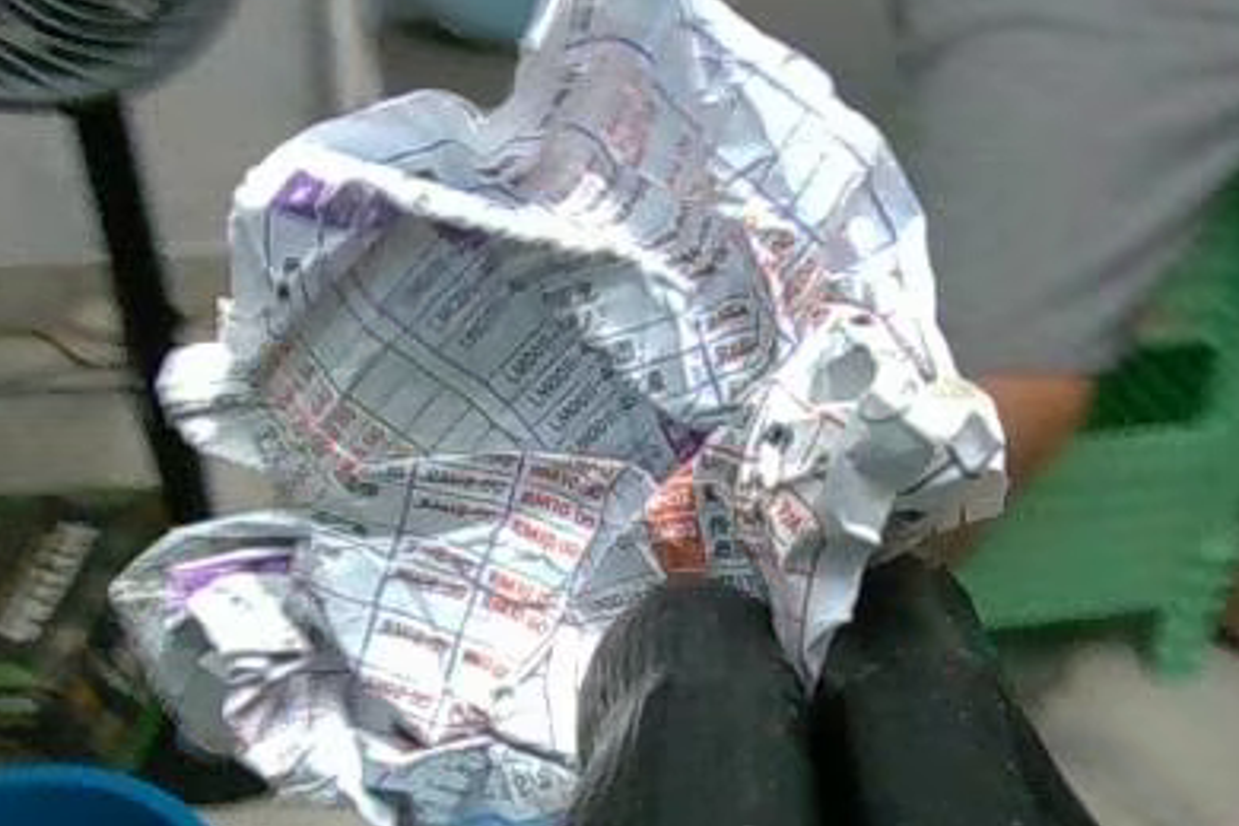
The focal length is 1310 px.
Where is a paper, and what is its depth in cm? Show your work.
Position in the image: (582, 341)
Endpoints: (173, 703), (883, 147)
Apparent size = √((883 - 173)² + (703 - 147)²) = 902 px
Physical size ≈ 8.0 cm
Depth = focal length × physical size / apparent size = 1310 × 8.0 / 902 = 11.6 cm
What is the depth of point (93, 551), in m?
1.016
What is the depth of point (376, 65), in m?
1.272
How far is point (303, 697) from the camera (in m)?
0.121
